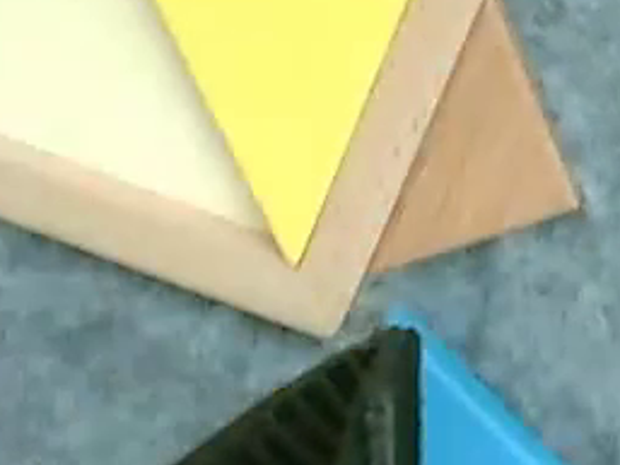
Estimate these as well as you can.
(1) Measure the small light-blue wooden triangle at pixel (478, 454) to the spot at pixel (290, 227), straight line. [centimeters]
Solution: Roughly 4.8 cm.
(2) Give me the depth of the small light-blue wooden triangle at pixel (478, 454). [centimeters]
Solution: It's 17.3 cm away.
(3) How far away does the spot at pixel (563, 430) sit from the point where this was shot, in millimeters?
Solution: Approximately 178 mm.
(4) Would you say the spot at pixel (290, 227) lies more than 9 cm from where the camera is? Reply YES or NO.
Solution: YES
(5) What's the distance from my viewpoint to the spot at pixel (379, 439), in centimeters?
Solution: 11.1 cm or so.
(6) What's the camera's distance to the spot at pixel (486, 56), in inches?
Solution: 5.8 in from the camera.
